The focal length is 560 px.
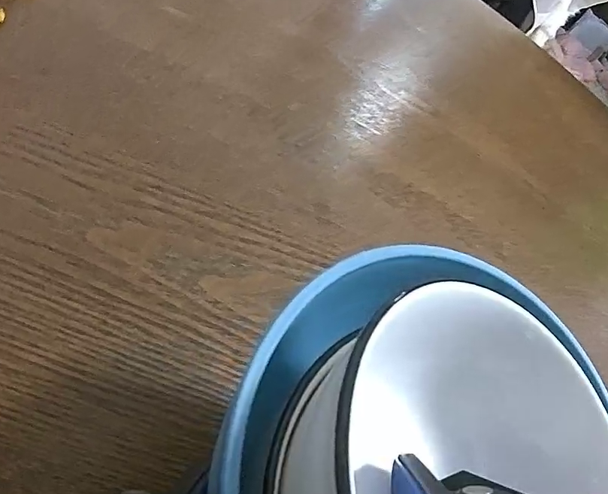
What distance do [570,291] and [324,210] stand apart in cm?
22.5

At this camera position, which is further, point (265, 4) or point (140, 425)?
point (265, 4)

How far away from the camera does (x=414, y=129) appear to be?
0.397 meters

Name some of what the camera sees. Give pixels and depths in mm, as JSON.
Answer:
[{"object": "table", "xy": [88, 169], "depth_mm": 243}]

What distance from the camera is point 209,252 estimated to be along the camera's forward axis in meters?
0.253

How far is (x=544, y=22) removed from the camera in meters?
1.325

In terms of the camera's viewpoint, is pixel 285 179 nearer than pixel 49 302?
No

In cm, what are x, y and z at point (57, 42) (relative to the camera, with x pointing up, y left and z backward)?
(11.6, 13.3, -27.4)

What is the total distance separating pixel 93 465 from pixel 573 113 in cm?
65.2

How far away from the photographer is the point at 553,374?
15.5 cm

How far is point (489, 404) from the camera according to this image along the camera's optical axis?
0.163m

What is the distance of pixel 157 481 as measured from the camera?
0.188m

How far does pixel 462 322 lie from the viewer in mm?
155

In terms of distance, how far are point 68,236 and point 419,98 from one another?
299 millimetres

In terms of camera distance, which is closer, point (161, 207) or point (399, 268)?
point (399, 268)

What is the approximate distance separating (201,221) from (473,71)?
0.371 meters

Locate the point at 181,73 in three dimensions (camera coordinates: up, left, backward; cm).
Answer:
(10.0, 6.9, -30.5)

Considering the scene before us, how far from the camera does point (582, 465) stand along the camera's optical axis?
149 millimetres
